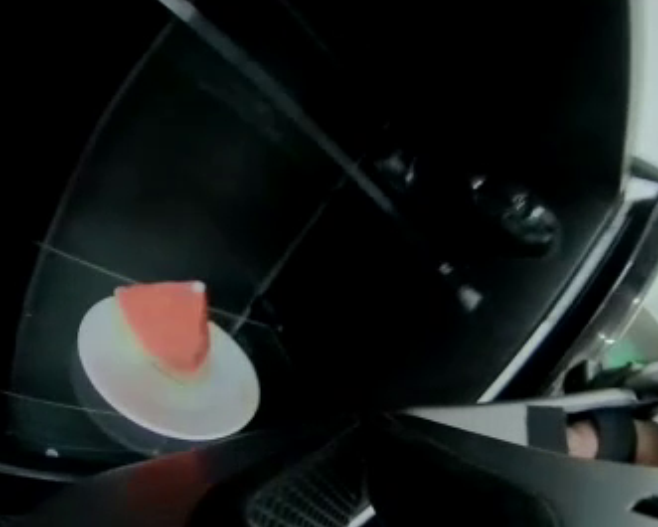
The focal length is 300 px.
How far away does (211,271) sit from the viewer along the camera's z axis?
15.22 inches

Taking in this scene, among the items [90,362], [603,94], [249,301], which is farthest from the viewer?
[249,301]

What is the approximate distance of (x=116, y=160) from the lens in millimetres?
265

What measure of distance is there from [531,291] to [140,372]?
1.034 ft

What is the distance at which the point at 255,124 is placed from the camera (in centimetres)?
32.4

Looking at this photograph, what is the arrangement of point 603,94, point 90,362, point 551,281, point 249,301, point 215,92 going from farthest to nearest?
1. point 249,301
2. point 215,92
3. point 551,281
4. point 90,362
5. point 603,94

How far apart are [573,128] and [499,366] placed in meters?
0.200

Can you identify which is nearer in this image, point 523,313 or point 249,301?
point 523,313

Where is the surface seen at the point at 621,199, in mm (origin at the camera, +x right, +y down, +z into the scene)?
(257, -58, 192)

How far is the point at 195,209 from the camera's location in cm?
33.7

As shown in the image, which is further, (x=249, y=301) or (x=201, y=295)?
(x=249, y=301)

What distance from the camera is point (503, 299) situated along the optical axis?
23.6cm

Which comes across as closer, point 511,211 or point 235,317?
point 511,211

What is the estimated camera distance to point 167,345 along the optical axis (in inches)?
8.50

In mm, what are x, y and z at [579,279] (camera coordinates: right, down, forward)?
(210, 14, 203)

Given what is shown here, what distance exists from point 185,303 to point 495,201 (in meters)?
0.264

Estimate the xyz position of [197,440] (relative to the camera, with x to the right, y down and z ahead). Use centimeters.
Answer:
(-9.0, 11.8, 18.0)

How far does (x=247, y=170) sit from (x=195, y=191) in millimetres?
65

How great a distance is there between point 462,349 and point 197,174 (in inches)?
12.84

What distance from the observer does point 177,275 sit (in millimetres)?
362

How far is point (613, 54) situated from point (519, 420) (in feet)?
0.652

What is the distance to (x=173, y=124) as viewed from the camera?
0.280 meters

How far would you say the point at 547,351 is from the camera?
206 mm
